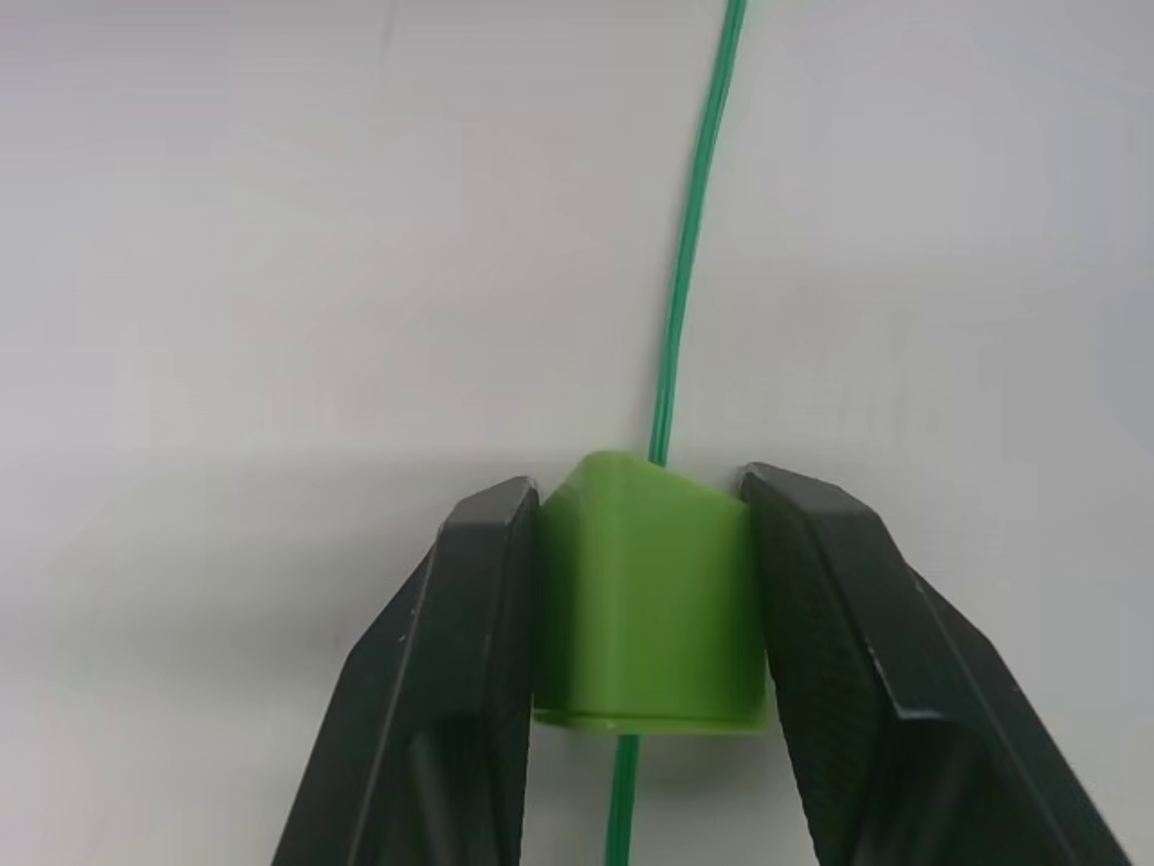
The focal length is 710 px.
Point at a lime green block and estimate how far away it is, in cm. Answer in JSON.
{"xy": [646, 594], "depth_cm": 8.0}
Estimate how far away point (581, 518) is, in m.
0.08
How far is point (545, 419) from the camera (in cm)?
10.7
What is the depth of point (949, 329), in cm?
10.5
